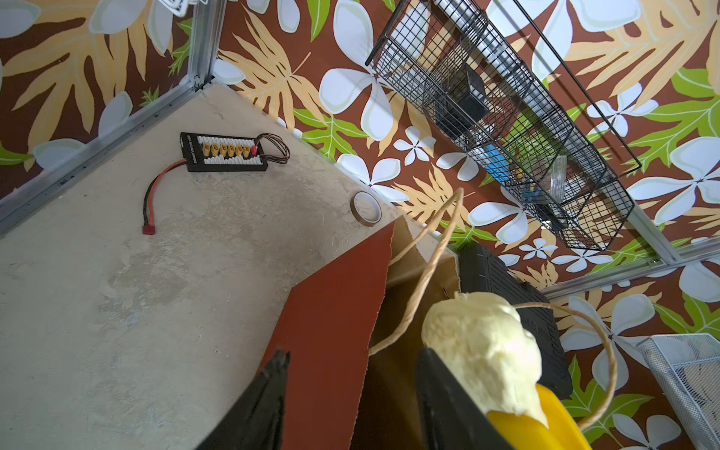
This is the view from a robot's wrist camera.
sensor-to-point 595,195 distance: 583 millimetres.
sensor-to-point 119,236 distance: 339 millimetres.
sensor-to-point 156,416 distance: 286 millimetres.
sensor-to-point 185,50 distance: 511 millimetres.
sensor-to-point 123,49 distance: 371 millimetres.
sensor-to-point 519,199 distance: 482 millimetres.
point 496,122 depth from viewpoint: 531 millimetres.
